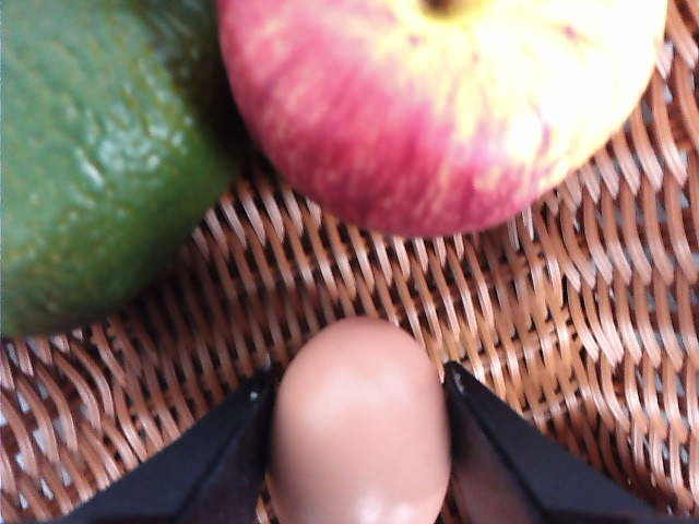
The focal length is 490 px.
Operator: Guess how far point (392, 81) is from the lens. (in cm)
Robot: 6.0 cm.
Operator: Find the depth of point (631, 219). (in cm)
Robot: 11.2 cm.
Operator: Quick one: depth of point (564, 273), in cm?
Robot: 13.4 cm.
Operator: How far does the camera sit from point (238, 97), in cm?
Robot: 7.2 cm.
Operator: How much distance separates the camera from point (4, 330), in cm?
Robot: 9.4 cm.
